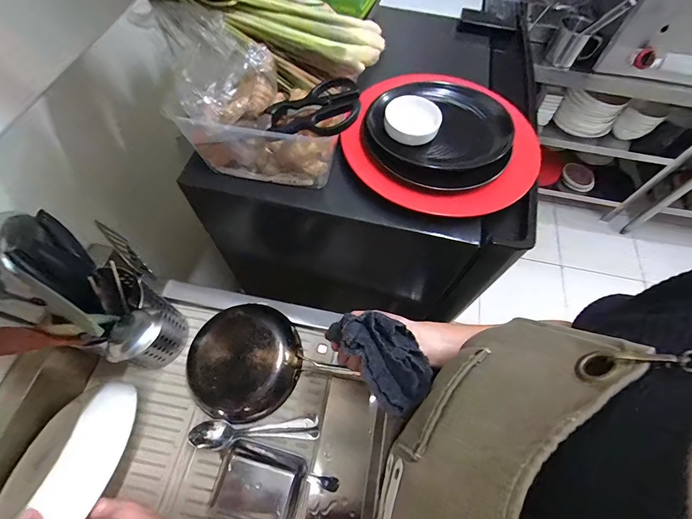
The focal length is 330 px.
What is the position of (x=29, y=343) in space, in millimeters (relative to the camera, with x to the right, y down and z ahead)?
(-355, 94, 374)

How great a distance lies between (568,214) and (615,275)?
37.6 cm

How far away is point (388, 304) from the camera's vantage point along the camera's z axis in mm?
695

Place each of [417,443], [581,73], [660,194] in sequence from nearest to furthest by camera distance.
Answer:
[417,443]
[581,73]
[660,194]

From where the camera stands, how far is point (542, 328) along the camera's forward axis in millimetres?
288

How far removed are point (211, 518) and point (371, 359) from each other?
37.9 centimetres

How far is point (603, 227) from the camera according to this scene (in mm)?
1760

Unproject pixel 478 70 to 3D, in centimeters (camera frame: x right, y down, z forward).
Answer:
(28.7, -41.1, 72.4)

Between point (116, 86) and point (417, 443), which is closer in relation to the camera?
point (417, 443)

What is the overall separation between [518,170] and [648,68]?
3.913 ft

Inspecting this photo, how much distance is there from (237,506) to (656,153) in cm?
196.6

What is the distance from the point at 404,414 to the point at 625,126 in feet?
5.399

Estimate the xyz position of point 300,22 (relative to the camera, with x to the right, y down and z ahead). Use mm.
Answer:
(-54, -284, 400)

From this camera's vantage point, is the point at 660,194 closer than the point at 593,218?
Yes

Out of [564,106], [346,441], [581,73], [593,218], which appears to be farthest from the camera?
[593,218]

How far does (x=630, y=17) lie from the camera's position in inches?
39.32

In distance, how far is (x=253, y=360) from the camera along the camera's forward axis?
22.14 inches

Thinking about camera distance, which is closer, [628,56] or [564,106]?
[628,56]

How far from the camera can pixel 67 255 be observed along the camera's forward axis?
41.6cm

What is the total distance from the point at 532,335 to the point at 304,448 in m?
0.424

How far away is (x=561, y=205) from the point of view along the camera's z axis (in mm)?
1783

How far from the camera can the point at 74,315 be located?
0.413 meters

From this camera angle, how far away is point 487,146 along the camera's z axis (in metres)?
0.427
